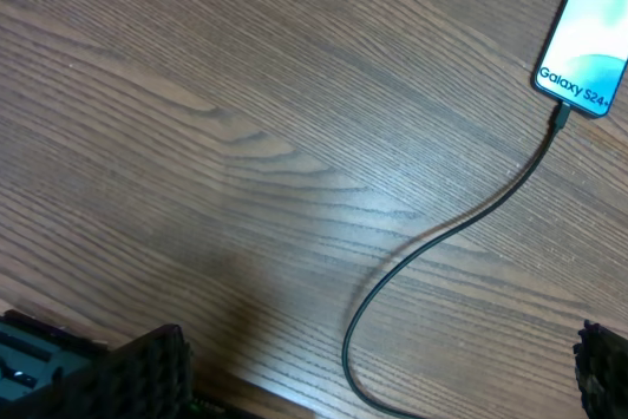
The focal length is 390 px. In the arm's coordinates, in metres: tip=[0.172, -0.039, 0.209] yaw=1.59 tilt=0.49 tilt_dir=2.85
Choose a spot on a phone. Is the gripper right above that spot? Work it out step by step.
Phone: pixel (599, 27)
Where the gripper would land: (327, 255)
Gap right in the picture ≈ 0.235 m
Gap up in the picture ≈ 0.202 m
Picture right, in the arm's axes = (cos(yaw), sin(yaw)) = (cos(1.59), sin(1.59)) = (-0.019, 1.000)
Picture up, in the arm's axes = (-sin(yaw), cos(yaw)) = (-1.000, -0.019)
Move = gap right · picture right + gap up · picture up = 0.235 · (-0.019, 1.000) + 0.202 · (-1.000, -0.019) = (-0.206, 0.231) m
Goal = tip + move = (0.172, -0.039) + (-0.206, 0.231) = (-0.034, 0.192) m
Length of the move = √((-0.206)² + 0.231²) = 0.310 m
Lined up (within 0.02 m)? 0.310 ≥ 0.02, so no
